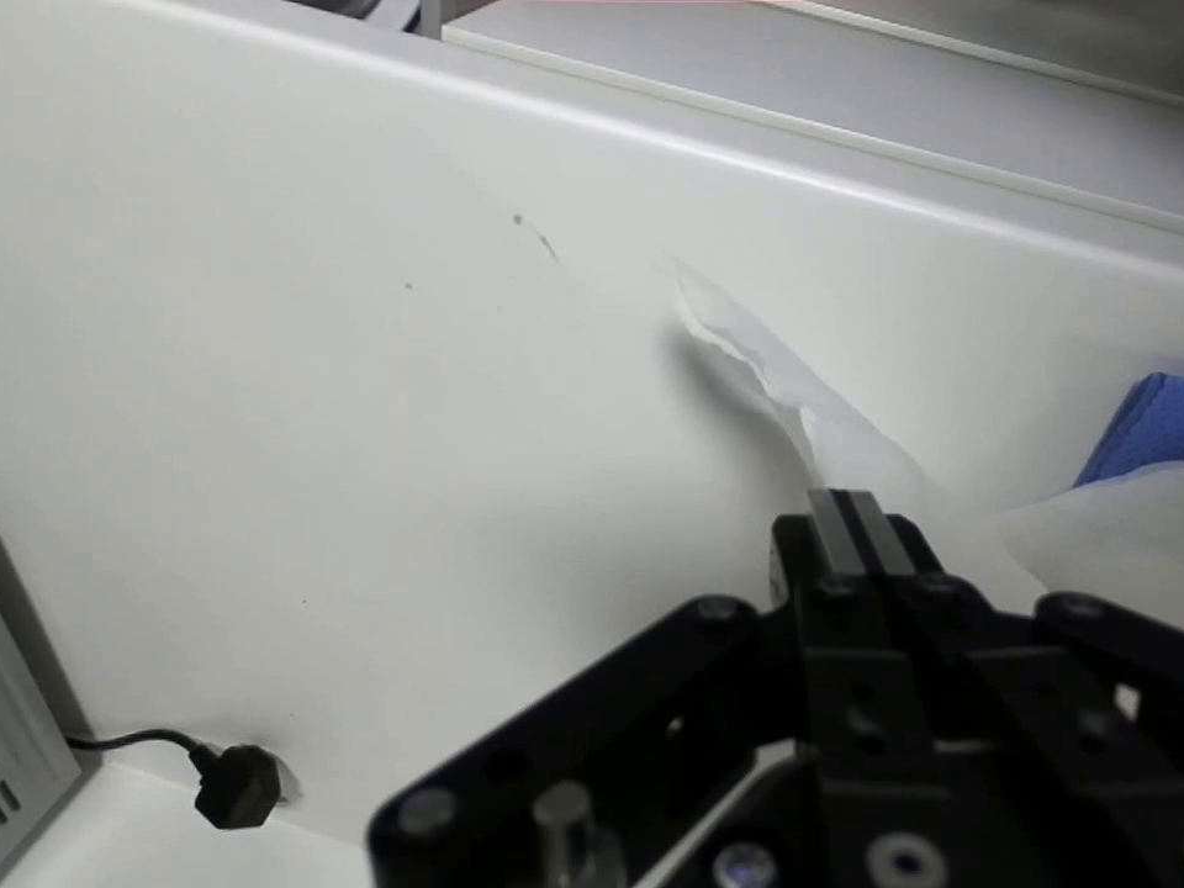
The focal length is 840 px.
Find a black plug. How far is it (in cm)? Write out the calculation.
Position in the image: (237, 797)
Edges: (200, 787), (280, 787)
Size in the image = 280 - 200 = 80 px
Physical size ~ 4.9 cm
Distance from the camera = focal length * physical size / size in the image = 840 * 4.9 / 80 = 51.5 cm
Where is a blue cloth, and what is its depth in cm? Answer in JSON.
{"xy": [1180, 417], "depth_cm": 25.5}
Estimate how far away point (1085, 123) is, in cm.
35.9
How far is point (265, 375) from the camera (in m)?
0.352
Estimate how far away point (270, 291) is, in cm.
32.5
